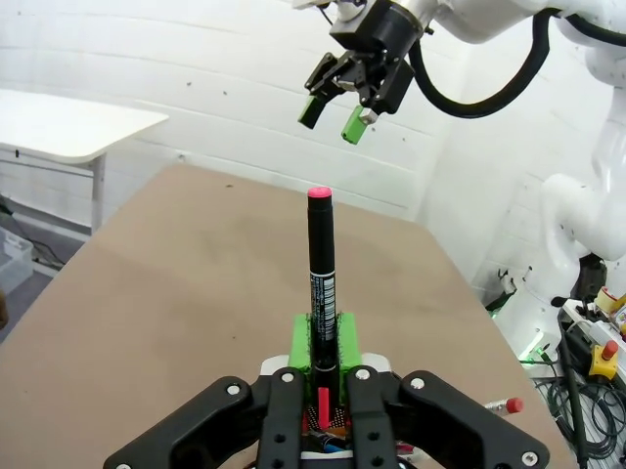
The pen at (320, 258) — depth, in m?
approx. 0.124 m

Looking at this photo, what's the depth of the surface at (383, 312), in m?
approx. 0.443 m

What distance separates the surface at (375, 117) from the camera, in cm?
approx. 34.5 cm

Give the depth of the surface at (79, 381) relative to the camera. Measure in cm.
approx. 22.4 cm

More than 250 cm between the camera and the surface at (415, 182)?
no

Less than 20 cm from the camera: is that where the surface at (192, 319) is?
no

